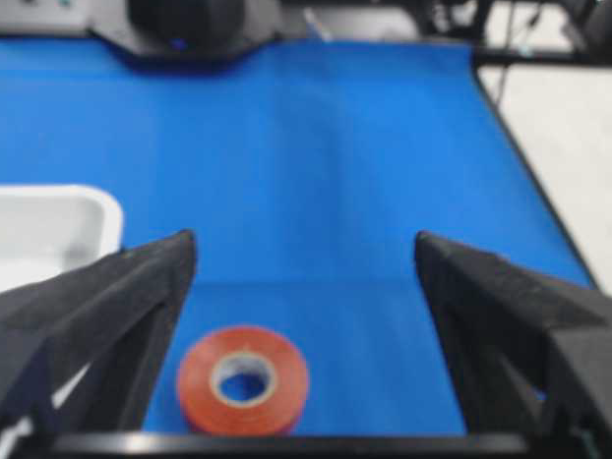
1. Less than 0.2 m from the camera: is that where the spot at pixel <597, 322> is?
Yes.
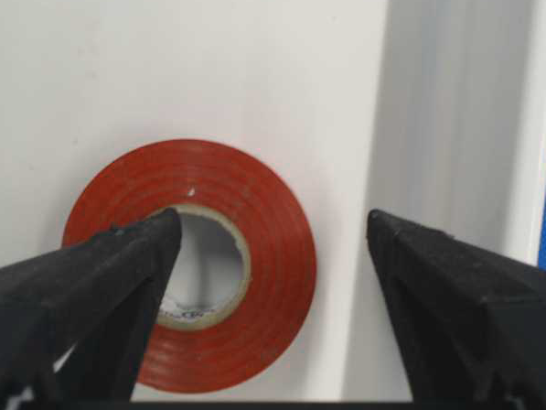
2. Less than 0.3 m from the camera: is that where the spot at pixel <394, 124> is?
Yes.
